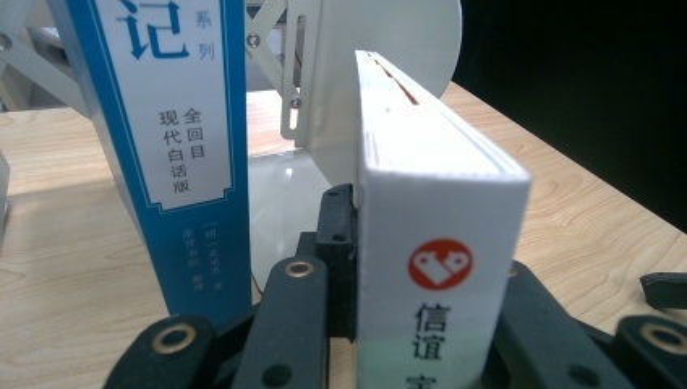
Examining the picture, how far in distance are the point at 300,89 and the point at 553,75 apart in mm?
1044

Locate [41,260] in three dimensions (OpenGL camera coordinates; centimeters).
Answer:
(-17.5, -3.8, -20.1)

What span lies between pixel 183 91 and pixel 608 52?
44.69 inches

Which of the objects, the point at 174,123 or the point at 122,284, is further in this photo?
the point at 122,284

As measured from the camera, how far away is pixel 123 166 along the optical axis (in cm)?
7.5

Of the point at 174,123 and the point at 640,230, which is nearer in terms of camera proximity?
the point at 174,123

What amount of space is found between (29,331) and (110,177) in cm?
11.8

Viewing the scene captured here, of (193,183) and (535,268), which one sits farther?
(535,268)

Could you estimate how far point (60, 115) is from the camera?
0.30 meters

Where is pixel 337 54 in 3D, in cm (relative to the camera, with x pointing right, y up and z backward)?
(-0.5, 9.6, -24.1)

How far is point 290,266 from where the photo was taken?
7.5 cm

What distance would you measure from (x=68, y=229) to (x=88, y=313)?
0.07 metres

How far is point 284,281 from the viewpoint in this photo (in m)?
0.07

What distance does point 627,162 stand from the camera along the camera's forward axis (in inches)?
34.87

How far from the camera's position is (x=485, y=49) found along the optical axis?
1.29 m

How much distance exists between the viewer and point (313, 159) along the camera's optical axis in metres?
0.31

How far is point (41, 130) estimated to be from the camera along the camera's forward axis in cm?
28.4
